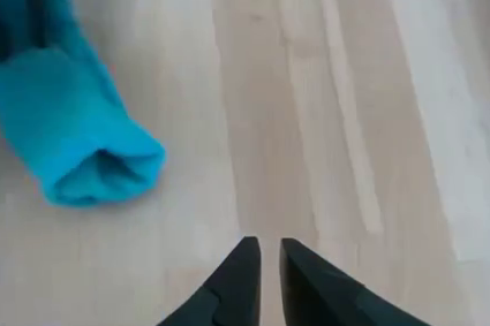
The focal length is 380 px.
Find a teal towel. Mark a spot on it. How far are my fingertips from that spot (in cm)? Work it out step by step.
Where the fingertips would meet: pixel (263, 262), depth ≈ 10.9 cm
Teal towel: pixel (92, 157), depth ≈ 20.1 cm
Ahead = object depth - fingertip depth = 20.1 - 10.9 = 9.2 cm
Right of the fingertips ≈ -8.2 cm
Down from the fingertips ≈ -4.1 cm
Total distance = √(ahead² + right² + down²) = √(9.2² + (-8.2)² + (-4.1)²) = 13.0 cm
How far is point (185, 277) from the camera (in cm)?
21.2
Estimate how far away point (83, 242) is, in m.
0.207
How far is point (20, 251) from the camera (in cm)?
20.0
